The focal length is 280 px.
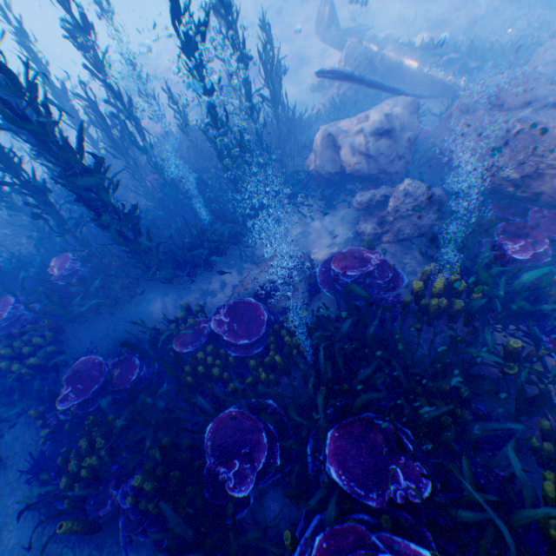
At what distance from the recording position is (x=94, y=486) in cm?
441

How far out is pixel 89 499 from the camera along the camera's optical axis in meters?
4.38

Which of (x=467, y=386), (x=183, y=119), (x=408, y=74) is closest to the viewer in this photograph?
(x=467, y=386)

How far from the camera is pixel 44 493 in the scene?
442 centimetres

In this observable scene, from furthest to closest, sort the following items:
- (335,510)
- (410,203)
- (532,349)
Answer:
(410,203), (532,349), (335,510)

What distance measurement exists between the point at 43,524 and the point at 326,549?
4.86 metres

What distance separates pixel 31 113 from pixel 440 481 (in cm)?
977

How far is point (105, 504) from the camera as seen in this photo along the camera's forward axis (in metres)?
4.32

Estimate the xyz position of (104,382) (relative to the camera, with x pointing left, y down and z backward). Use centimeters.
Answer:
(357, 216, -573)

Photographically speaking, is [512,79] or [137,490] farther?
[512,79]

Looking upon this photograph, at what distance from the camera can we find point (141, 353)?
6.48 metres

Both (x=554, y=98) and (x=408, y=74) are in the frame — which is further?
(x=408, y=74)

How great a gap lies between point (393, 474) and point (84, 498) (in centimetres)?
483

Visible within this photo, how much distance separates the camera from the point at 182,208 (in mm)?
9414

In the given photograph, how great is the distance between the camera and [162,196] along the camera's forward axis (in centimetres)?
1016

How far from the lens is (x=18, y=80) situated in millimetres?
4195

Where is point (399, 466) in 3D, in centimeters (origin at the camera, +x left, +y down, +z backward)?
(-131, 204, -300)

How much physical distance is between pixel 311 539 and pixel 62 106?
13.2m

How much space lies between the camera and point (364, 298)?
534cm

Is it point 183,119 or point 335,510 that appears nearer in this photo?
point 335,510

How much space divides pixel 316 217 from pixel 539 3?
834 inches

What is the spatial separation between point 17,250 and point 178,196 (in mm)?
5428

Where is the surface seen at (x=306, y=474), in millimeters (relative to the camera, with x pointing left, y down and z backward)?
(-385, 2683, -3791)
